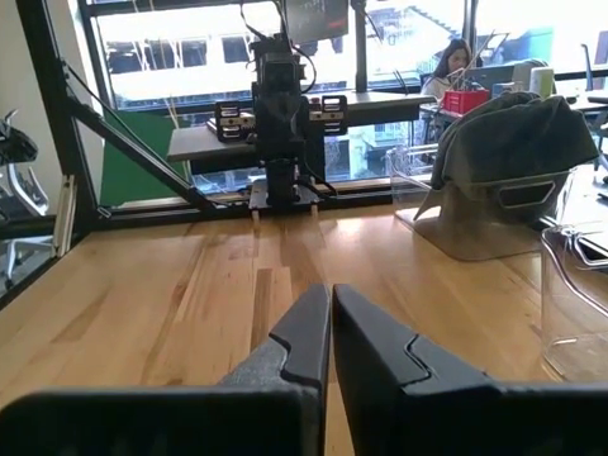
distant one of the surface at (x=507, y=251), the surface at (x=214, y=342) ... the surface at (x=507, y=251)
distant one of the surface at (x=171, y=47), the surface at (x=129, y=246) ... the surface at (x=171, y=47)
distant one of the surface at (x=323, y=203), the surface at (x=518, y=70) ... the surface at (x=518, y=70)
the surface at (x=129, y=246) distance from the surface at (x=518, y=70) ... 2.686 m
the surface at (x=328, y=245) range from camera ... 0.611 m
distance from the surface at (x=328, y=245) to the surface at (x=507, y=251) ... 0.241 m
